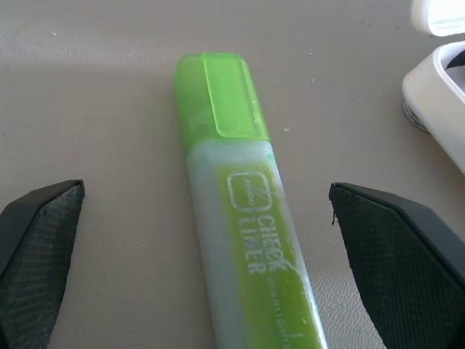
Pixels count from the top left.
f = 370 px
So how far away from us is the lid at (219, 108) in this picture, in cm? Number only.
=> 10.5
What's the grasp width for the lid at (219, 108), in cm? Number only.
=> 2.4
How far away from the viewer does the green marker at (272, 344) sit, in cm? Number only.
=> 7.6
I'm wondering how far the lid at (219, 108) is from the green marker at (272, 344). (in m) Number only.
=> 0.061
